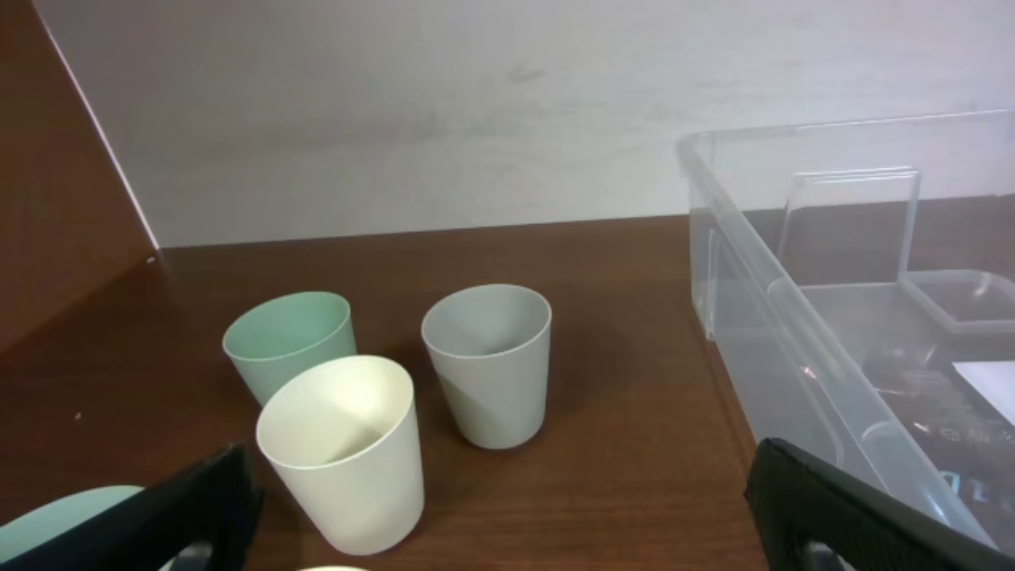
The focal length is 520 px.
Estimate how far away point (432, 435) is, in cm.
34.4
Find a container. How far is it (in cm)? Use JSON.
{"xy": [854, 213], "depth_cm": 40.7}
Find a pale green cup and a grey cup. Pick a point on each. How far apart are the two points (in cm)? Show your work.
Pale green cup: pixel (291, 333), depth ≈ 36.0 cm
Grey cup: pixel (487, 322), depth ≈ 34.5 cm
Gap in the image plane ≈ 13.9 cm
Depth gap = 36.0 − 34.5 = 1.5 cm
Straight-line distance = √(gap in the image plane² + depth gap²) = √(13.9² + 1.5²) = 14.0 cm
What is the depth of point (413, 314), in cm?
47.8
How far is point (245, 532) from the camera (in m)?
0.090
